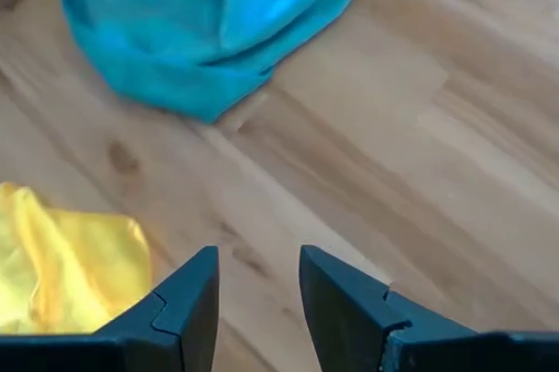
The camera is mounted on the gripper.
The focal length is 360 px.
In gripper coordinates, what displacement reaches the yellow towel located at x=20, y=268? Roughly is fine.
16 centimeters to the left, 8 centimeters down, 12 centimeters forward.
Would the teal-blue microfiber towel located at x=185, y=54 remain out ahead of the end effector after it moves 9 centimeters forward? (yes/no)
Yes.
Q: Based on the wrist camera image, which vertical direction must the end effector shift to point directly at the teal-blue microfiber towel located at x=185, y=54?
Up.
